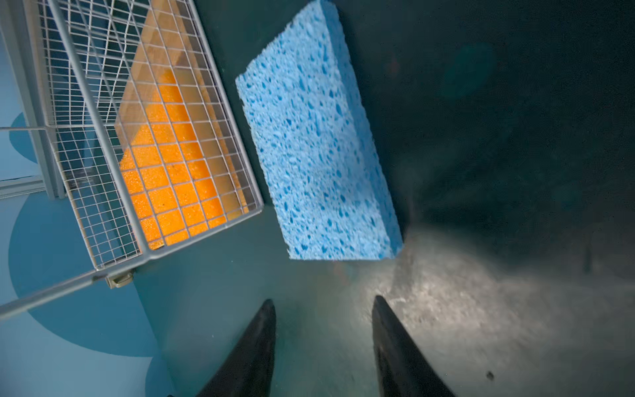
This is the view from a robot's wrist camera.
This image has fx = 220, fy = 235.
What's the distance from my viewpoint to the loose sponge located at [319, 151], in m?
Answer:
Around 0.116 metres
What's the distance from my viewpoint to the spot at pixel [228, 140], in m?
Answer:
Around 0.172 metres
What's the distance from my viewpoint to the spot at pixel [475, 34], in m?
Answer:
Around 0.081 metres
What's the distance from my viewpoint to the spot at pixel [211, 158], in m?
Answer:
Around 0.158 metres
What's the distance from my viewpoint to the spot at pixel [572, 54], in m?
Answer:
Around 0.069 metres
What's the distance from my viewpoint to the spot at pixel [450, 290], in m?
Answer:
Around 0.108 metres
